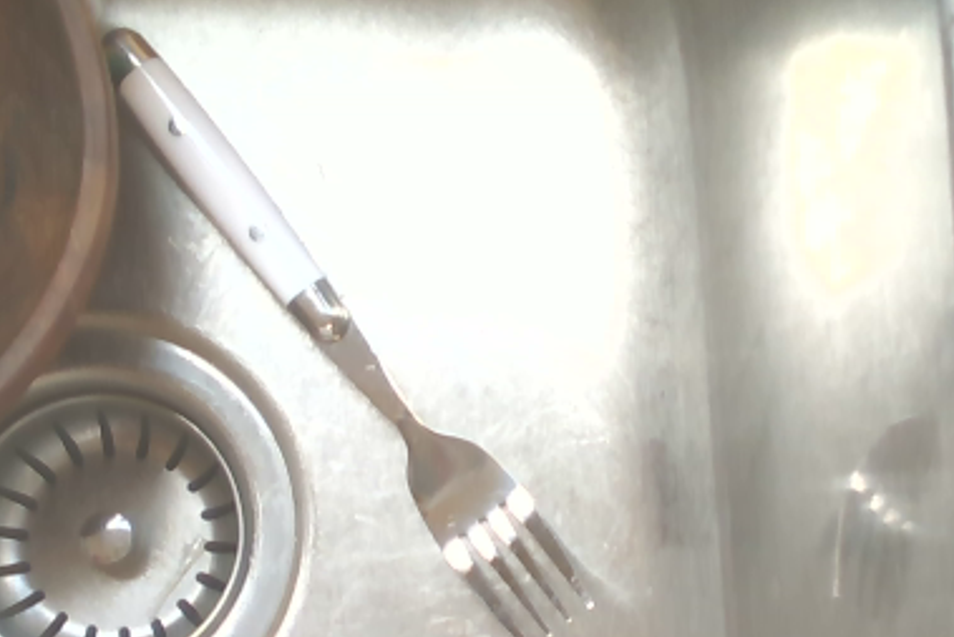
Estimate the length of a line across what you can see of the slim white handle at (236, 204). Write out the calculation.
Real span ≈ 7.1 cm
Edge pixels: (134, 69), (301, 290)
Span in the image = sqrt((301 - 134)^2 + (290 - 69)^2) = 277 px
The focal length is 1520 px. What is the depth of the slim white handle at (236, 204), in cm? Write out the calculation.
Distance = focal length * real span / span in the image = 1520 * 7.1 / 277 = 39.0 cm
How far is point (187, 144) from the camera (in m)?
0.408
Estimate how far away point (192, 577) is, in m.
0.420
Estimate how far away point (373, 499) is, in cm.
41.4
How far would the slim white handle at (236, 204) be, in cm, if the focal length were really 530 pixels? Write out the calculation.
Distance = focal length * real span / span in the image = 530 * 7.1 / 277 = 13.6 cm
